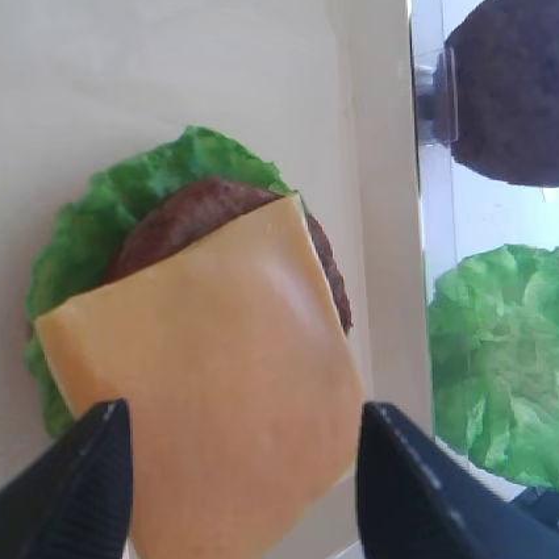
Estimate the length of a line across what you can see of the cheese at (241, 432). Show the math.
Physical span ~ 8.0 cm
Edge pixels: (164, 261), (286, 532)
Apparent span = sqrt((286 - 164)**2 + (532 - 261)**2) = 297 px
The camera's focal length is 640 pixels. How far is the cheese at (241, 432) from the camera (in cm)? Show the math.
Depth = focal length * physical span / apparent span = 640 * 8.0 / 297 = 17.2 cm
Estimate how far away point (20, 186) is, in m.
0.181
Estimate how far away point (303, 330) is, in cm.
18.2
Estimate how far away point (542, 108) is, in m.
0.278
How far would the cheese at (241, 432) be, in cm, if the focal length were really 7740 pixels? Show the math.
Depth = focal length * physical span / apparent span = 7740 * 8.0 / 297 = 208.5 cm
